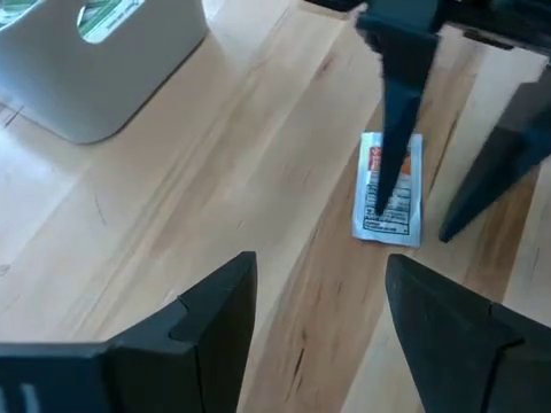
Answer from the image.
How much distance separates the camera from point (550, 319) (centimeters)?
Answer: 14.7 cm
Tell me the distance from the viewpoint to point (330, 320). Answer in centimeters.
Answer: 16.2 cm
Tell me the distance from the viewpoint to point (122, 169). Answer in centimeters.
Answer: 21.8 cm
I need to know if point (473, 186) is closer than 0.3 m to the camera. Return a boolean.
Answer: true
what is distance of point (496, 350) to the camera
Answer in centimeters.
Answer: 5.7 cm
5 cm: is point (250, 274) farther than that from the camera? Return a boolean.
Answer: true
